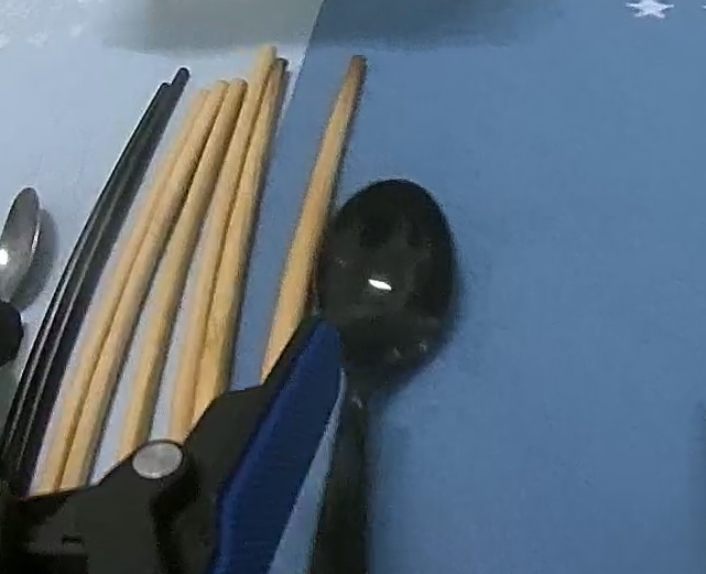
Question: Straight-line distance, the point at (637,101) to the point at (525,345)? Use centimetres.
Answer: 7.8

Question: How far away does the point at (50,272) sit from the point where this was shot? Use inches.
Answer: 8.0

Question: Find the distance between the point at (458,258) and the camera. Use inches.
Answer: 6.5

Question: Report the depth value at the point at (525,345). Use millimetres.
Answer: 151

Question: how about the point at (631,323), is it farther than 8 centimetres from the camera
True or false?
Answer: True.

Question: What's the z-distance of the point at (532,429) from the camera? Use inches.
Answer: 5.6

